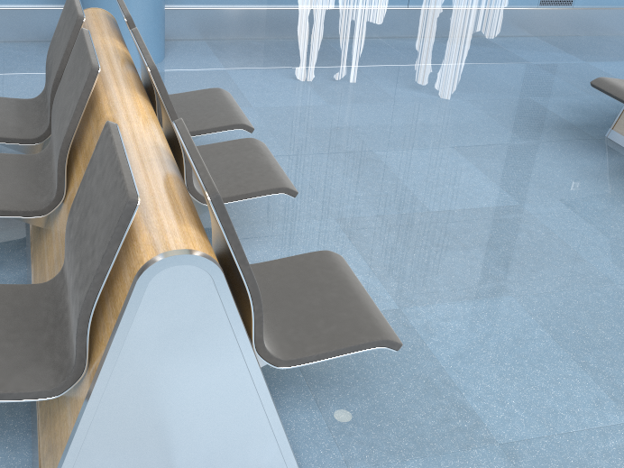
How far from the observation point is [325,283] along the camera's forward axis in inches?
96.5

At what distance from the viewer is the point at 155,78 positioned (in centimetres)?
264

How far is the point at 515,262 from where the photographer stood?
3.50 meters

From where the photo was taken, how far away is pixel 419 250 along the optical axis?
11.6ft

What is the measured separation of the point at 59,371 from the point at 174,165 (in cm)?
66

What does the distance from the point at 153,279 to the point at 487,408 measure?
1338 mm

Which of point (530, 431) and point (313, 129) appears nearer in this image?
point (530, 431)

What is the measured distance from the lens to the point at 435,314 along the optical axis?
3.10m

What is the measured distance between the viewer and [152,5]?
528 cm

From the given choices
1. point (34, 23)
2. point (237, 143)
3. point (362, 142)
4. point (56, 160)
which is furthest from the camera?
point (34, 23)

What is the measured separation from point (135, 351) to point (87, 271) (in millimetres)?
223

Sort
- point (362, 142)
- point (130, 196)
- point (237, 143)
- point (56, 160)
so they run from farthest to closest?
point (362, 142), point (237, 143), point (56, 160), point (130, 196)

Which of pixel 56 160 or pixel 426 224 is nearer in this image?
pixel 56 160

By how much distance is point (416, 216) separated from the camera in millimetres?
3802

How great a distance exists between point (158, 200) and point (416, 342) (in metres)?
1.29

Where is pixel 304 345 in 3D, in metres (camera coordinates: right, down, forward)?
(-0.02, 0.31, 2.20)

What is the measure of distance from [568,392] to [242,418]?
124cm

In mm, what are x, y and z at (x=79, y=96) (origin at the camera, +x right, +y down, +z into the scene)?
(-768, -456, 2599)

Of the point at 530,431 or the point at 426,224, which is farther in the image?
the point at 426,224

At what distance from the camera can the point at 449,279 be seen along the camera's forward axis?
10.9 feet

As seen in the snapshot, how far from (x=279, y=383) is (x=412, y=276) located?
910mm

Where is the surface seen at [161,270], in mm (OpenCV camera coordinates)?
(-338, 83, 1787)

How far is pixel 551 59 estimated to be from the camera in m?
6.47
